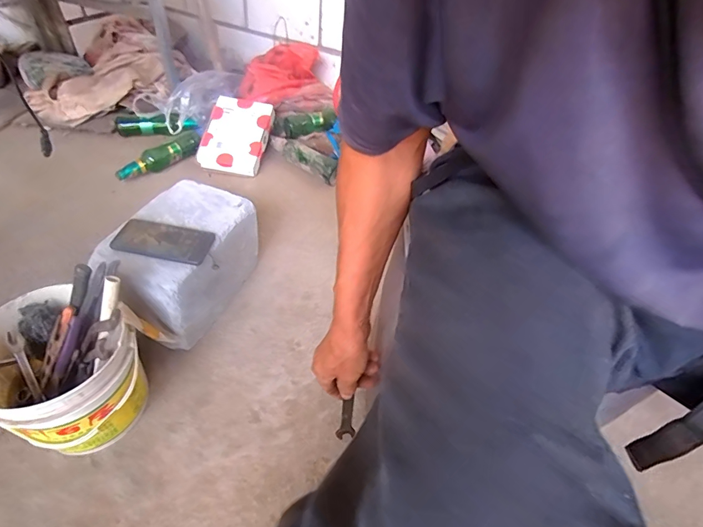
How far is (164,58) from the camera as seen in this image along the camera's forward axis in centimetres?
119.5

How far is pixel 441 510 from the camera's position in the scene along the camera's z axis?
0.490ft

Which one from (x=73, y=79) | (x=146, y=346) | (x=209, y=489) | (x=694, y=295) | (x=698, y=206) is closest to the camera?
(x=698, y=206)

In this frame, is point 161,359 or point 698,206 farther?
point 161,359

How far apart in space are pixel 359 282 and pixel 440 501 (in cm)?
30.1

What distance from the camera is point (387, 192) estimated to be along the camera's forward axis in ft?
1.32

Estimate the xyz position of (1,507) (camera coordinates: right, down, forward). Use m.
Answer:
(-0.492, 0.344, 0.502)

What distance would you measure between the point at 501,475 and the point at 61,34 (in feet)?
6.02

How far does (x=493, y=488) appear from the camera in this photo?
0.500ft

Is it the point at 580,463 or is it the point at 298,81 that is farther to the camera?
the point at 298,81

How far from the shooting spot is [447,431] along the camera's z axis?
173 mm

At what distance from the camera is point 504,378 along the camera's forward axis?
0.629 ft

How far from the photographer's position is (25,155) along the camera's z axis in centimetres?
116.2

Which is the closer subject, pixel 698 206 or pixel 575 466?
pixel 575 466

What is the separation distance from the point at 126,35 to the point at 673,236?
1613 mm

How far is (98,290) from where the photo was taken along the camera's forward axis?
0.54 meters

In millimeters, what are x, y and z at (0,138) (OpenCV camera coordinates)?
(-1130, -403, 1150)

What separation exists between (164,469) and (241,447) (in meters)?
0.12

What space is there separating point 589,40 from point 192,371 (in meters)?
0.70

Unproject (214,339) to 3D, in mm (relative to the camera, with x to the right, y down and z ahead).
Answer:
(-269, 147, 739)

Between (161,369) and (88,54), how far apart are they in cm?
132.8

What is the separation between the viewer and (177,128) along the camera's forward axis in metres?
1.19

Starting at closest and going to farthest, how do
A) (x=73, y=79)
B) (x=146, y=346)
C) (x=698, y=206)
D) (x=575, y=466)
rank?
1. (x=575, y=466)
2. (x=698, y=206)
3. (x=146, y=346)
4. (x=73, y=79)
